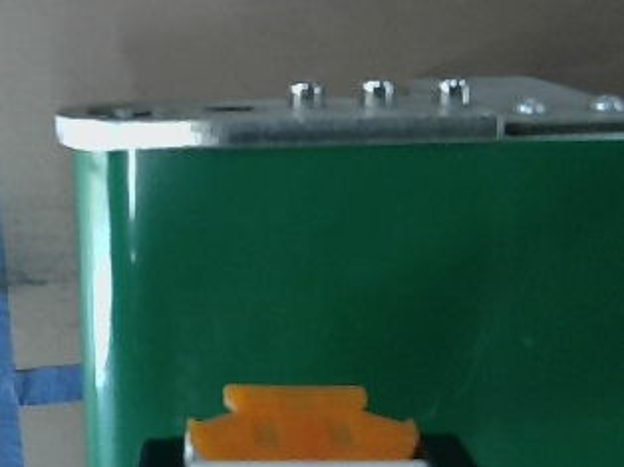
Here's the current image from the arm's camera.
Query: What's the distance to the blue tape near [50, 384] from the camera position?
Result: 24.9 cm.
